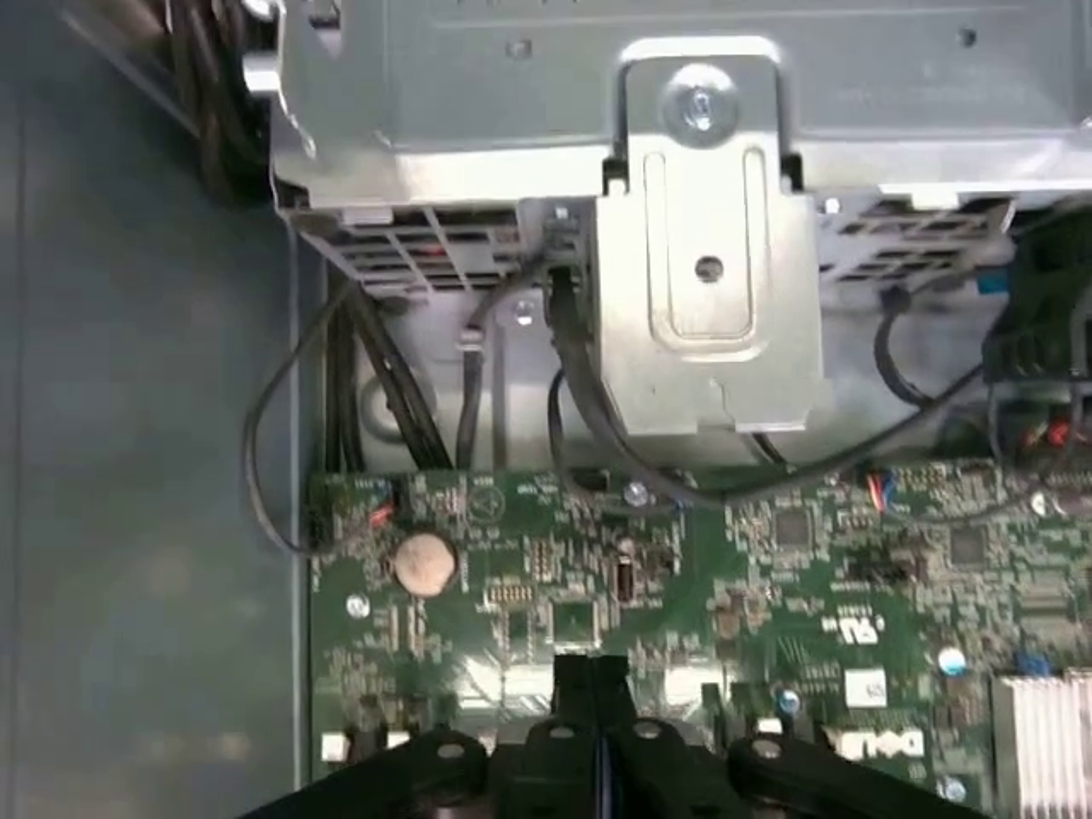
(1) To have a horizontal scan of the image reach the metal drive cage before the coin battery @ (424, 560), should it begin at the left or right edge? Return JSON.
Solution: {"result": "right"}
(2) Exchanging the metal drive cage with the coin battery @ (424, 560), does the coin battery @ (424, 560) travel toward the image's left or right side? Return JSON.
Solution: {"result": "right"}
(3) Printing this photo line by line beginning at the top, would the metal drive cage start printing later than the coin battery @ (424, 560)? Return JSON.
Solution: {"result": "no"}
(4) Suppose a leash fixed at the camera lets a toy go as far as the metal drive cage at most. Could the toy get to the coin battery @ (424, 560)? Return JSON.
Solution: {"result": "no"}
